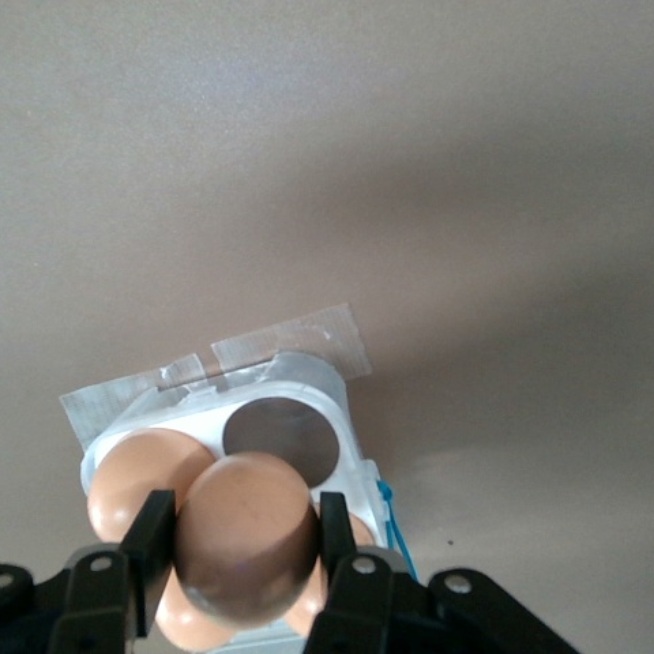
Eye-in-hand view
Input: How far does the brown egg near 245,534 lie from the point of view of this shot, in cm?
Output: roughly 14.0 cm
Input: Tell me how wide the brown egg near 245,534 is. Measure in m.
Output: roughly 0.040 m
